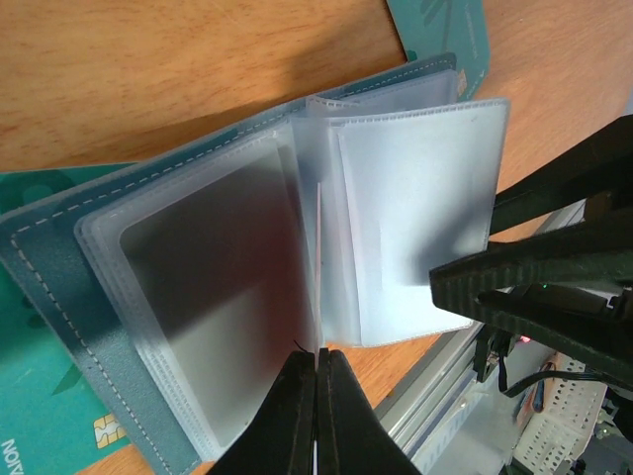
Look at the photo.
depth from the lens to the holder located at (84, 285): 8 cm
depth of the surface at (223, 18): 9 cm
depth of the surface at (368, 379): 22 cm
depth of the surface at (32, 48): 7 cm
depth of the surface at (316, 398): 7 cm
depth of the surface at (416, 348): 26 cm
